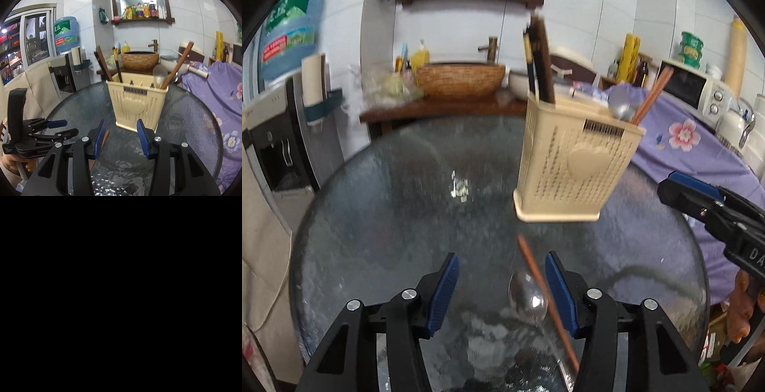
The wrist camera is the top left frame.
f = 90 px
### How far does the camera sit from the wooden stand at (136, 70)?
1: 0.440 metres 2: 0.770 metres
2

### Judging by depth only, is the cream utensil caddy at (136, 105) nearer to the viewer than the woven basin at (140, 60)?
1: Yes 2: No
1

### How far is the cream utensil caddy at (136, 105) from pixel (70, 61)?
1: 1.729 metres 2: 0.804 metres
2

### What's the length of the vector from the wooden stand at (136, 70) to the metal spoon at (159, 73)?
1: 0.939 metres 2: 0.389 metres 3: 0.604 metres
3

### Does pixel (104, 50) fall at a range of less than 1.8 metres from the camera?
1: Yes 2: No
1

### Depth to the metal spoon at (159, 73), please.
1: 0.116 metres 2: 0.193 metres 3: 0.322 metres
2

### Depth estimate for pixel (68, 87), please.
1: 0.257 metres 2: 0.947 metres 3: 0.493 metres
2

